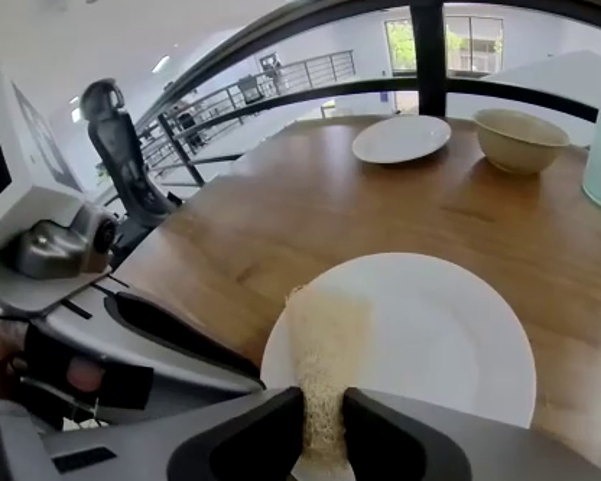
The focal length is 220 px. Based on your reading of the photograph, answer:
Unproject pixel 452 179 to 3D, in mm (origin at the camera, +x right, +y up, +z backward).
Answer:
(159, 71, -202)

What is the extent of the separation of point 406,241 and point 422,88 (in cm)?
41.6

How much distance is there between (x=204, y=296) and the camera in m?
0.201

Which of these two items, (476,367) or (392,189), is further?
(392,189)

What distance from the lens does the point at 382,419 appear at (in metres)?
0.057

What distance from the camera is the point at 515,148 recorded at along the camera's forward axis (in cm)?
15.5

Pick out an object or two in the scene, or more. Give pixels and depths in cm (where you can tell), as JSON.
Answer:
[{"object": "pale sponge", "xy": [327, 341]}, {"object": "white plate", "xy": [448, 341], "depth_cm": 9.5}]

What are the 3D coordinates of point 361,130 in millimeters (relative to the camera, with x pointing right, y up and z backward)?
(103, 198, -370)

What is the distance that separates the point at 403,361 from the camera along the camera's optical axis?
98 millimetres

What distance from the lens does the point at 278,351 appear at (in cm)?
12.4

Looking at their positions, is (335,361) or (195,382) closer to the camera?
(195,382)

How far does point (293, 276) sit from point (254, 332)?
0.178 ft

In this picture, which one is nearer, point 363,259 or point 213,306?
point 363,259

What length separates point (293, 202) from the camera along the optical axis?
0.260 m

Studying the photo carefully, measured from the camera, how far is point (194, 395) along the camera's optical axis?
0.071 metres

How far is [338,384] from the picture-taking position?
0.294ft

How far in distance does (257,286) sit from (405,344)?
0.126 meters

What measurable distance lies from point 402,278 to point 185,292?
0.680 feet
